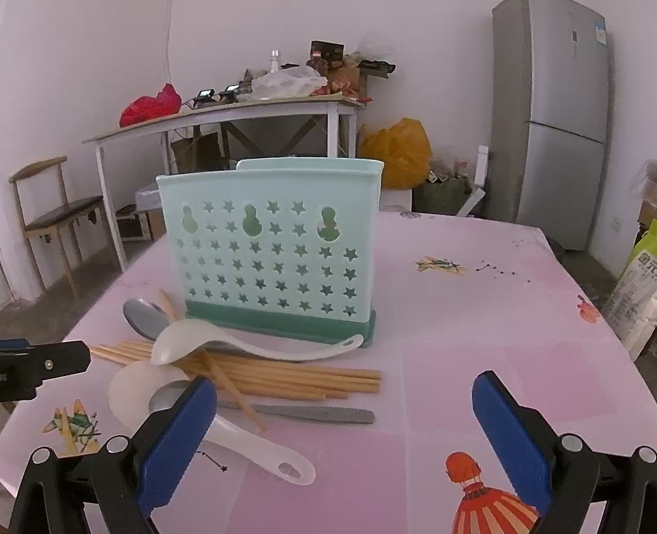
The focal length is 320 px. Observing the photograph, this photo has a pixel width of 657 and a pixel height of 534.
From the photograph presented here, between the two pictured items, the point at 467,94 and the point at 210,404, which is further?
the point at 467,94

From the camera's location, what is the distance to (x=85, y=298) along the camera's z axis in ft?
3.921

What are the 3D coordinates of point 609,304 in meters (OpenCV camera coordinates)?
(1.052, 0.115, 0.836)

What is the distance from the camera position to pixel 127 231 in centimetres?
174.6

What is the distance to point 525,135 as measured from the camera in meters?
1.384

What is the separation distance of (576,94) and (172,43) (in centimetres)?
289.8

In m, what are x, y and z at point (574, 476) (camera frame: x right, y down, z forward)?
(0.056, 0.046, 0.043)

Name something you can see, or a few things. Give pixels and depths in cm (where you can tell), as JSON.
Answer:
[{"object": "cluttered white side table", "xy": [252, 111], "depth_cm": 94.9}, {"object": "mint-green utensil holder", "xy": [270, 254], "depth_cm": 24.0}, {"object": "grey fridge", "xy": [552, 115], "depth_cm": 125.5}, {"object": "wooden chair", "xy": [56, 213]}]

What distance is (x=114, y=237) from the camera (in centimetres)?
131.6

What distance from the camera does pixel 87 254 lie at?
1.588m

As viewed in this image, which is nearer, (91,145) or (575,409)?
(575,409)

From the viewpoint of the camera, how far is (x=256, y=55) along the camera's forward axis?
1901mm

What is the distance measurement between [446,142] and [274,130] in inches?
45.50

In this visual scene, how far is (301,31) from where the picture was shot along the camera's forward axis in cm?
177.7

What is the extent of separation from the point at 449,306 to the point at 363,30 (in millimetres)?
2180

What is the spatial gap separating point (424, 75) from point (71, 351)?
2.267 meters

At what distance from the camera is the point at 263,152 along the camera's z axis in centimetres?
202.2

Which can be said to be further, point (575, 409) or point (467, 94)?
point (467, 94)
